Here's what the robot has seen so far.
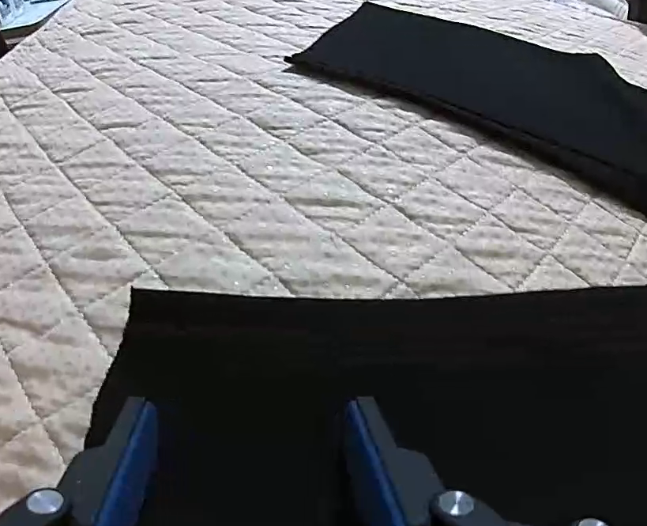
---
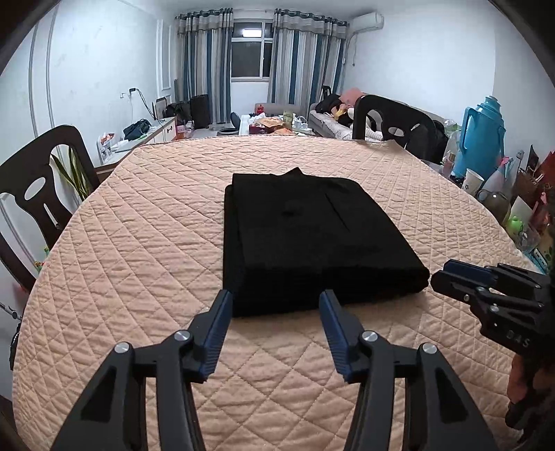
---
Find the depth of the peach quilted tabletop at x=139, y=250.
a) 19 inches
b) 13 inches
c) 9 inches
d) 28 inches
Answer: c
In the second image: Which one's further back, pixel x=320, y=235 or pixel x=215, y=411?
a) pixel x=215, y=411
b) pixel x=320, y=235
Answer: b
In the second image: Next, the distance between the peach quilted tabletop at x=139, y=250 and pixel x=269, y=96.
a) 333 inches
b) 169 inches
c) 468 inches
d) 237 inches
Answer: b
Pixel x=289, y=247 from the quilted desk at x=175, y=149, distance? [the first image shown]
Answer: 3 inches.
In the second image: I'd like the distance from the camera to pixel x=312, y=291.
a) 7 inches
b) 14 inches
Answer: a
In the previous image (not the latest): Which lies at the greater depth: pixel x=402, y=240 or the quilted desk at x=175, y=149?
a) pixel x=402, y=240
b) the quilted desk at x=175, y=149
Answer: b
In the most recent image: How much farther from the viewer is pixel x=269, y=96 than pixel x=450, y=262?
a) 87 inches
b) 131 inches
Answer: b
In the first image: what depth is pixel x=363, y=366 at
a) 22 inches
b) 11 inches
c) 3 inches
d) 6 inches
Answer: d
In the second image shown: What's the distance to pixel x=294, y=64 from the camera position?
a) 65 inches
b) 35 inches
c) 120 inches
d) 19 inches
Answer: c
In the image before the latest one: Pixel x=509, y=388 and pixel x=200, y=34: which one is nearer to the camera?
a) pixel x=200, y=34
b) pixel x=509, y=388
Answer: b
